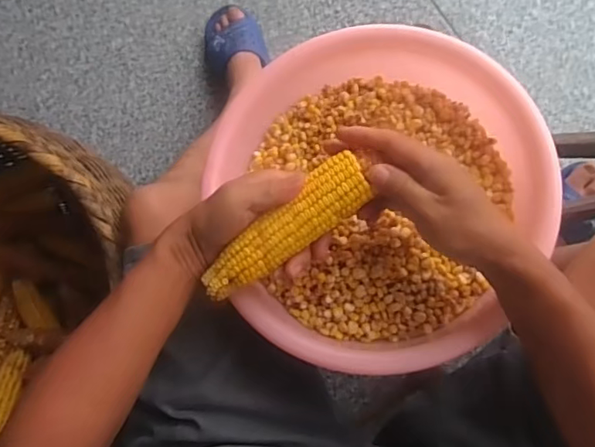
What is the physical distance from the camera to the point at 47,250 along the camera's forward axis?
0.826 meters

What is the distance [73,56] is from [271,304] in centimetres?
76.9

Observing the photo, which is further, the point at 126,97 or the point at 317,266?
the point at 126,97

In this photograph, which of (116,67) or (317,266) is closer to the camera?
(317,266)

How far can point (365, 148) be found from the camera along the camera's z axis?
0.430 metres

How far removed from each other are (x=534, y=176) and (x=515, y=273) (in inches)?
4.54

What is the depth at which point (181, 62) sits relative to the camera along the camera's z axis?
3.286ft

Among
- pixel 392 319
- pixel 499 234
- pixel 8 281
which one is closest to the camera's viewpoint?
pixel 499 234

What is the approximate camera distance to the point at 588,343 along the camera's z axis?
383 millimetres

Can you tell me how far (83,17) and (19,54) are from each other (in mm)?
144

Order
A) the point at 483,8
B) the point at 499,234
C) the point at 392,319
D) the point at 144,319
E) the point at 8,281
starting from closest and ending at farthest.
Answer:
the point at 499,234 → the point at 144,319 → the point at 392,319 → the point at 8,281 → the point at 483,8

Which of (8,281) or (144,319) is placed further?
(8,281)

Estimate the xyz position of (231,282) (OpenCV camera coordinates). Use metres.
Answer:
(-0.057, 0.051, 0.455)

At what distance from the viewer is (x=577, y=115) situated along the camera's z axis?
2.984ft

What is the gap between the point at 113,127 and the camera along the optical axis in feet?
3.282

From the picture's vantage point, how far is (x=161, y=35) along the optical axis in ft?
3.326

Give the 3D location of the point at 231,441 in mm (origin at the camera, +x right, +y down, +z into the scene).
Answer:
(-62, 204, 495)

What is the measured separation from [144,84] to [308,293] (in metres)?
0.663

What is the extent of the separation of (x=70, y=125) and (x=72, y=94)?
0.062 meters

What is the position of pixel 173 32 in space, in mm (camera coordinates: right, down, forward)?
(-237, -366, 1014)

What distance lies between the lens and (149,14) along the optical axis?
40.25 inches

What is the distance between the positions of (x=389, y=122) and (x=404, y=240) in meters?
0.125

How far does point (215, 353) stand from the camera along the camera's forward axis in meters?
0.529
